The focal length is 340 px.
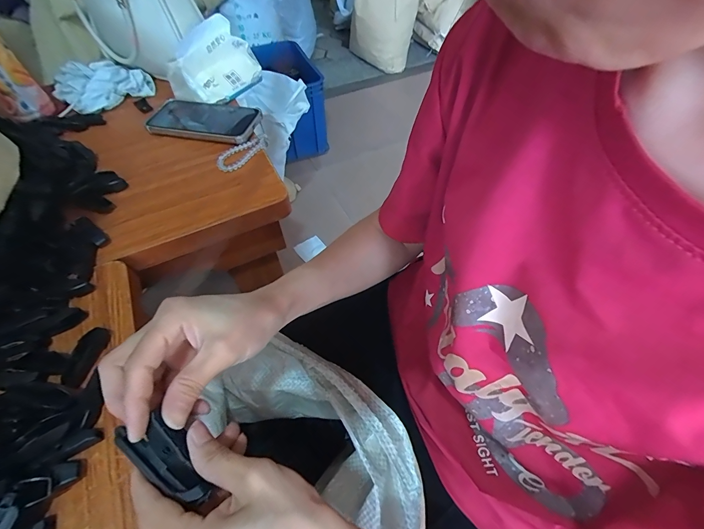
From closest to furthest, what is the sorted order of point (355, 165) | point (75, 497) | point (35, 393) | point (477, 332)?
1. point (477, 332)
2. point (75, 497)
3. point (35, 393)
4. point (355, 165)

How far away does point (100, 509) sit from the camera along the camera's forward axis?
9.71 inches

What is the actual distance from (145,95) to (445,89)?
596 mm

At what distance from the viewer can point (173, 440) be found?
20.4cm

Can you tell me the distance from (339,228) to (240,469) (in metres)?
1.24

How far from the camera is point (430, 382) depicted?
317 millimetres

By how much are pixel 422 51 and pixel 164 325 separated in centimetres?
207.3

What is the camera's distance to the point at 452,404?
309 millimetres

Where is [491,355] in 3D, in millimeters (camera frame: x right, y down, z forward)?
(90, 59, 215)

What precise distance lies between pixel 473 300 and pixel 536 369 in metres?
0.05

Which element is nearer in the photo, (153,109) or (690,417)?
(690,417)

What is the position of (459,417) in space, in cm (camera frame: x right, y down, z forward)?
(9.8, 13.9, 30.5)

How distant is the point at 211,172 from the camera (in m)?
0.47

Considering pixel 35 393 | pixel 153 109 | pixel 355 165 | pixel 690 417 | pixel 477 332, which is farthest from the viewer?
pixel 355 165

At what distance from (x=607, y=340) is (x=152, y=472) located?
255 millimetres

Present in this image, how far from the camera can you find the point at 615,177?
0.13 meters

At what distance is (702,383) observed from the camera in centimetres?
12.1

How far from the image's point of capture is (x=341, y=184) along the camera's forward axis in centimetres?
140.0

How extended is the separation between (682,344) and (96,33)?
852mm

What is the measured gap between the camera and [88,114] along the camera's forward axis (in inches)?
21.18

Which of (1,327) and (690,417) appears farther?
(1,327)

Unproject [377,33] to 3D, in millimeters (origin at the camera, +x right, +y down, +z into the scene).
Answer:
(126, -1140, 1654)
